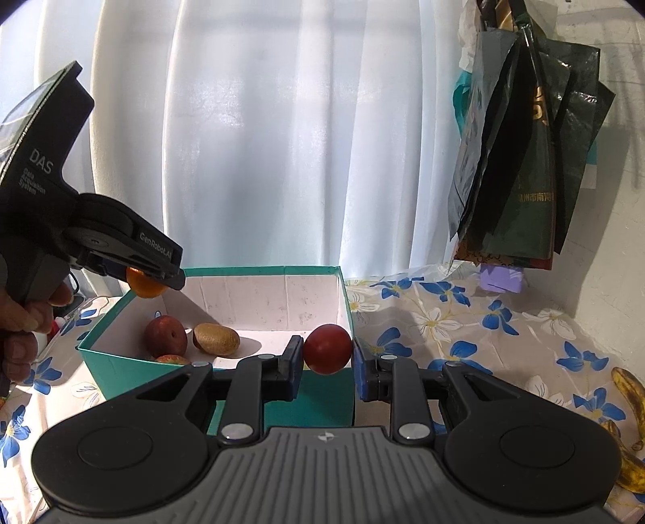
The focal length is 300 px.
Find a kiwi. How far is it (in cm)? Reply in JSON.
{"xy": [216, 339], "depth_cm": 37.9}
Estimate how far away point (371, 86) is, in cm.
46.0
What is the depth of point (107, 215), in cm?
12.9
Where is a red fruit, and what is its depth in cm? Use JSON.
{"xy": [327, 344], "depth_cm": 12.8}
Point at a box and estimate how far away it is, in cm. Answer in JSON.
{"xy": [267, 304], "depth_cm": 43.5}
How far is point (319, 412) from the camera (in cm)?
24.9
